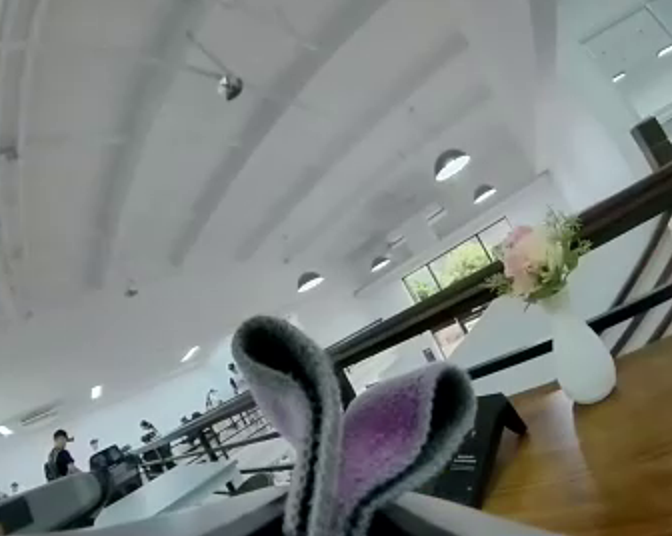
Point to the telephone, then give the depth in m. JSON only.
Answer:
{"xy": [477, 443], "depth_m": 0.417}

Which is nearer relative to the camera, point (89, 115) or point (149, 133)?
point (89, 115)

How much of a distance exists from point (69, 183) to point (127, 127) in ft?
3.10

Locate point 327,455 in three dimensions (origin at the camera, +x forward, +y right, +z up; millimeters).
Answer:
(71, -2, -50)

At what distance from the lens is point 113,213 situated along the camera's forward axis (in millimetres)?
3608

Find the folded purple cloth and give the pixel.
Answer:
(343, 435)

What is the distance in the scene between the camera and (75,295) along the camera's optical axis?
4.37 metres

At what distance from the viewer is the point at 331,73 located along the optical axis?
3.59 meters

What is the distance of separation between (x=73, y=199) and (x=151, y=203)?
3.420ft

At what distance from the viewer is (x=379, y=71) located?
3.83 metres

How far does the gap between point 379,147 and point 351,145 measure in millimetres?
534

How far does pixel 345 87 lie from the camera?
387.4 cm

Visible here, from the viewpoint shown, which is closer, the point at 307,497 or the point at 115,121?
the point at 307,497

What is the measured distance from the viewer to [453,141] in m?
5.24

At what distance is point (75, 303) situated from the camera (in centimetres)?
442.4

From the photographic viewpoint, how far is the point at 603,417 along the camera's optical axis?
1.175 feet

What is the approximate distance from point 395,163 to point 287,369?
589.2 centimetres

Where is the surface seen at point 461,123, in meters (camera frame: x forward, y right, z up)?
(4.967, 2.084, 2.534)

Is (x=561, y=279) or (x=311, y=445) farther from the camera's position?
(x=561, y=279)
